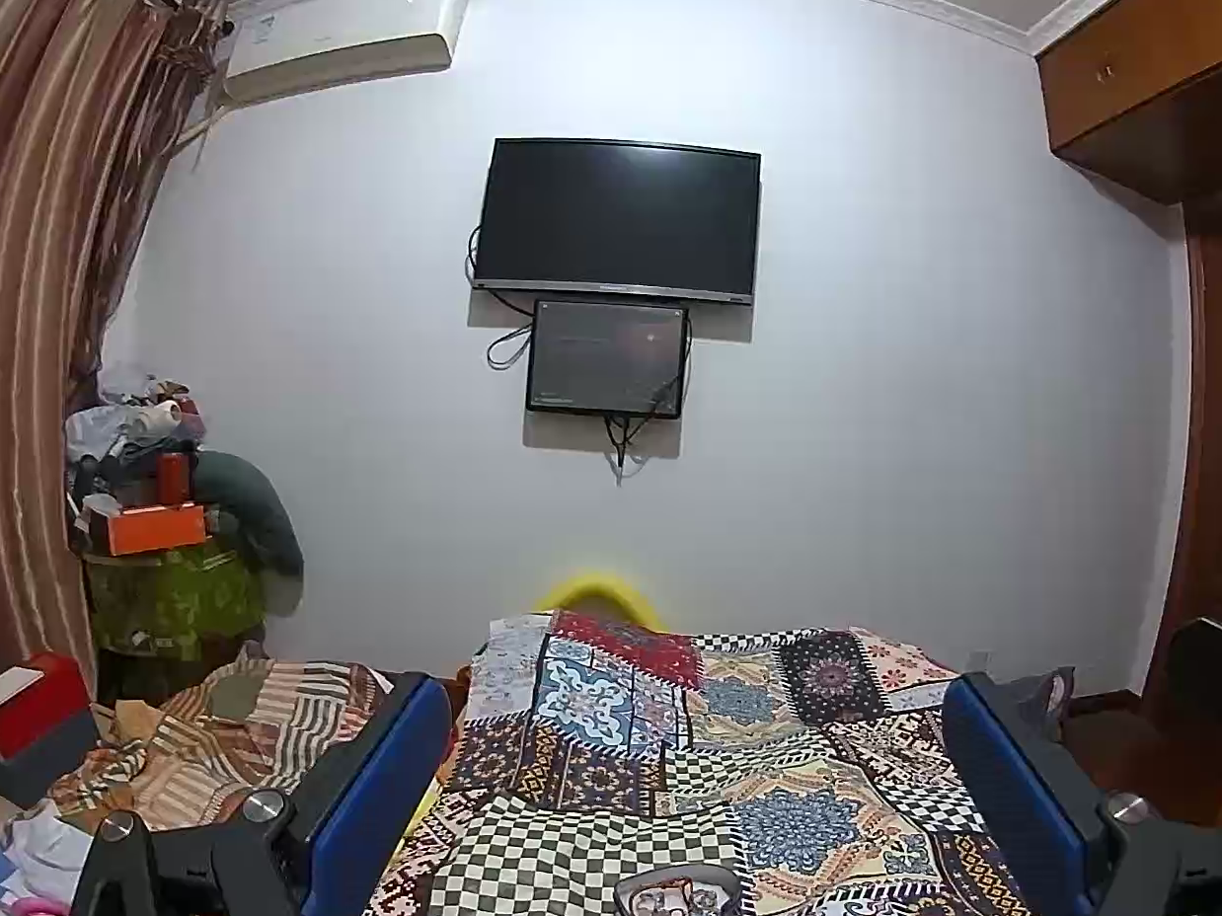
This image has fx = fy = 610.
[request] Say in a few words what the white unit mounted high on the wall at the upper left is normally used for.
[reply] Cooling the room's air
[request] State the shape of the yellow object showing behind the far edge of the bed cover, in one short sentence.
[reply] The visible part is a rounded arch.
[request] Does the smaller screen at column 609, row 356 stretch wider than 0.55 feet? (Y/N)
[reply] Y
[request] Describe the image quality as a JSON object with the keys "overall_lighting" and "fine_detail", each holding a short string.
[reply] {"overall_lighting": "indoor, with a bright upper wall and dimmer corners", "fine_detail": "soft and slightly grainy"}
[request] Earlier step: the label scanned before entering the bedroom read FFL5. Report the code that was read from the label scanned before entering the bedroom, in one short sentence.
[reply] The scanned label read FFL5.
